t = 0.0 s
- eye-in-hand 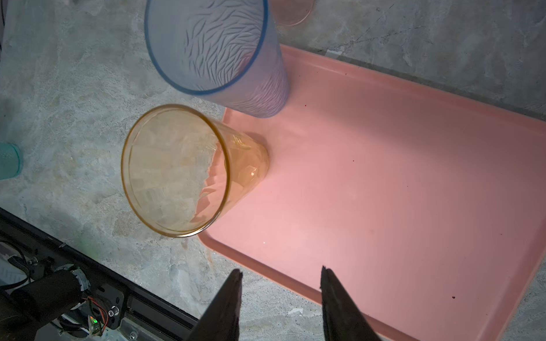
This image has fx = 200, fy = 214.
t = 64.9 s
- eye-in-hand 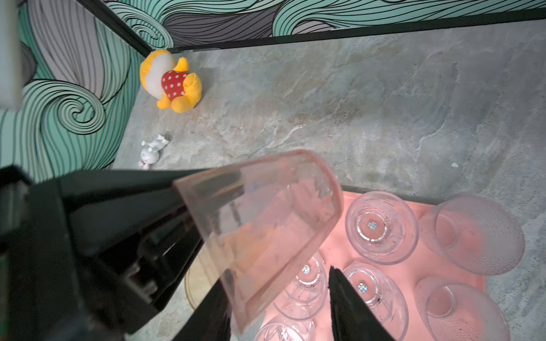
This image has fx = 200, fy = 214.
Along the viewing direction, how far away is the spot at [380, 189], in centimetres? 33.3 cm
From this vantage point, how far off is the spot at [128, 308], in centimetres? 8.7 cm
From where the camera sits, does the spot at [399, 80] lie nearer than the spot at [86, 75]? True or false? true
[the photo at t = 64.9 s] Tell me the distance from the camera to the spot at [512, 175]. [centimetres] 27.9 cm
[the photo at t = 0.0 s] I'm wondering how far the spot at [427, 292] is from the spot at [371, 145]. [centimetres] 17.7 cm
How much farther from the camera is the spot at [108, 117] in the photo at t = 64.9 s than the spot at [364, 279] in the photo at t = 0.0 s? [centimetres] 35.9 cm
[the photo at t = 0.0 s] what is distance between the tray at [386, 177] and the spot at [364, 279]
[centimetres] 12.3 cm
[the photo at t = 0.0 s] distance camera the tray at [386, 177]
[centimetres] 22.8 cm
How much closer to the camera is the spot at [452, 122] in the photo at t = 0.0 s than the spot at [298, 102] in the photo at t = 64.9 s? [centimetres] 21.7 cm
